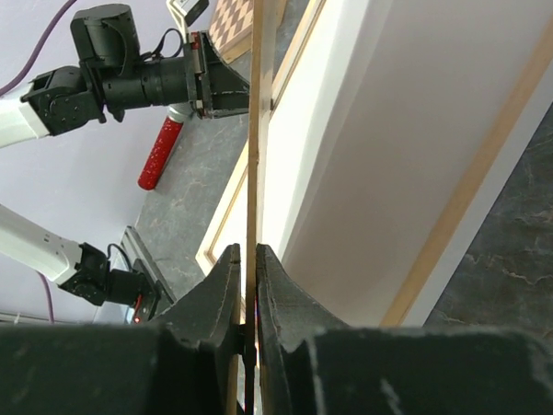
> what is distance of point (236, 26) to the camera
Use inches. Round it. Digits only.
27
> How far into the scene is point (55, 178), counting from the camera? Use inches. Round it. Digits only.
36
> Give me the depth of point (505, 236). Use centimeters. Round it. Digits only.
25
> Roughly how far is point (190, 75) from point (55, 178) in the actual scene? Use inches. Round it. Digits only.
24
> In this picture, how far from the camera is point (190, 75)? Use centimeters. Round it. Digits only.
47
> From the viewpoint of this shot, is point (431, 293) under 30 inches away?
yep
